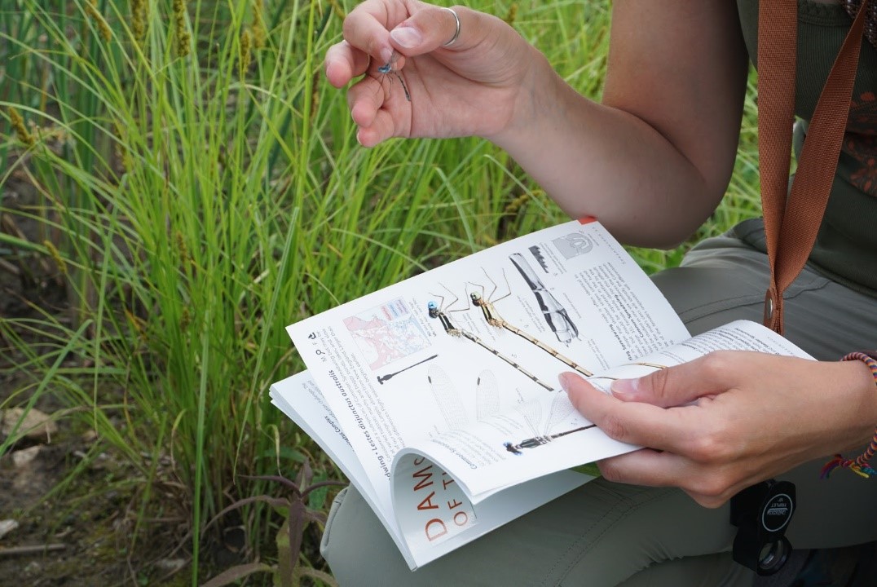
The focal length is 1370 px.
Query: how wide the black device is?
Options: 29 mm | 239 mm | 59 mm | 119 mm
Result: 29 mm
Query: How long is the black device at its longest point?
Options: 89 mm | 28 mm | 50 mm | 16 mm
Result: 50 mm
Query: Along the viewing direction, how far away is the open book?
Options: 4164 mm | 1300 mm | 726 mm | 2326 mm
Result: 726 mm
